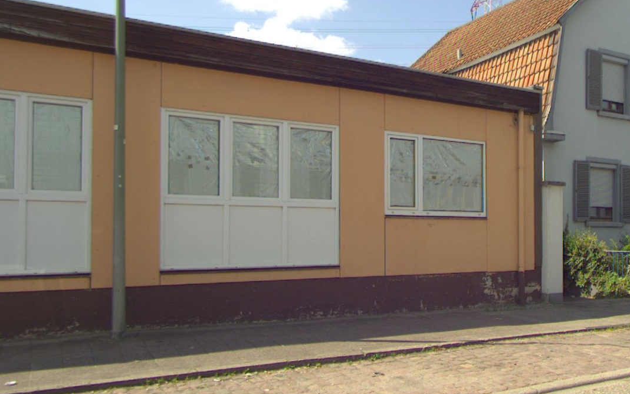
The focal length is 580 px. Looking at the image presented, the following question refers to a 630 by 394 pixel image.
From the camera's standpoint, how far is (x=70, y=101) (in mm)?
7896

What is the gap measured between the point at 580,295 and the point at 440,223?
3.74m

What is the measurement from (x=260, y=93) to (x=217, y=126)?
81 cm

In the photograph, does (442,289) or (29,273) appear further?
(442,289)

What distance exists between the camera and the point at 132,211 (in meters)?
8.09

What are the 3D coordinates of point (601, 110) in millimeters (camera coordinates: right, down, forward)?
(8346, -2449, 16195)

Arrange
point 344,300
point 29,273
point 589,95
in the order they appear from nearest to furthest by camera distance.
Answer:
point 29,273 → point 344,300 → point 589,95

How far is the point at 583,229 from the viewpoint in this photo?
1423 centimetres

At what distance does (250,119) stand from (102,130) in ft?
6.70

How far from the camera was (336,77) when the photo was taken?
9476mm

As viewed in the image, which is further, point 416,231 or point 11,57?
point 416,231

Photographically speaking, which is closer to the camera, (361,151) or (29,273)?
(29,273)

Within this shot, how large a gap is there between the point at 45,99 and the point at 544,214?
28.7 feet

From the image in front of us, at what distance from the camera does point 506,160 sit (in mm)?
10963

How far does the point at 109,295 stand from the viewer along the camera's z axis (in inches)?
297

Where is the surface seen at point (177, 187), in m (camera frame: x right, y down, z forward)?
(-1.89, -0.12, 8.41)

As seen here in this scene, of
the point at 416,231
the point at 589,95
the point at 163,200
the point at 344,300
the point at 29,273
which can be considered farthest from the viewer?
the point at 589,95

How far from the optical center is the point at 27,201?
7.64 m

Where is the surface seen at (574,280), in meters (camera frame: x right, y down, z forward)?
(6.67, 2.07, 14.26)

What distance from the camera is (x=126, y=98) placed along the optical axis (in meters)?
8.09

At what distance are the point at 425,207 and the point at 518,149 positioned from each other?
2438 mm

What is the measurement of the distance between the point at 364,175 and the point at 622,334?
4.58m

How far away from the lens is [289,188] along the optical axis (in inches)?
362
